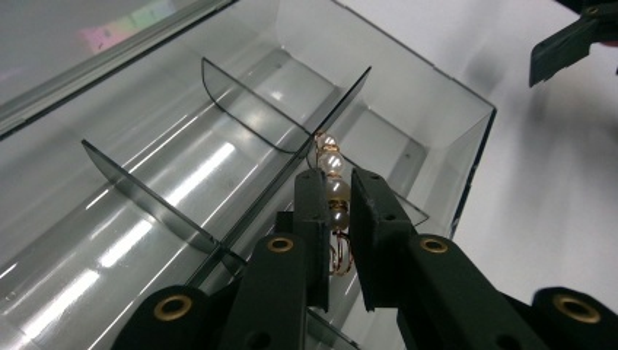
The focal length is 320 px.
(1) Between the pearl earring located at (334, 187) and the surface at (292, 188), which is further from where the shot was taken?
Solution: the surface at (292, 188)
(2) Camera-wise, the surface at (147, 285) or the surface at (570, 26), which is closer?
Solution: the surface at (147, 285)
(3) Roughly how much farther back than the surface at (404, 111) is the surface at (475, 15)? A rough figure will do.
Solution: about 4 inches
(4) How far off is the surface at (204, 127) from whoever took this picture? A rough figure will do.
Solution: about 6 inches
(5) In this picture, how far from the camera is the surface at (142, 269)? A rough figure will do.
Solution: about 5 inches
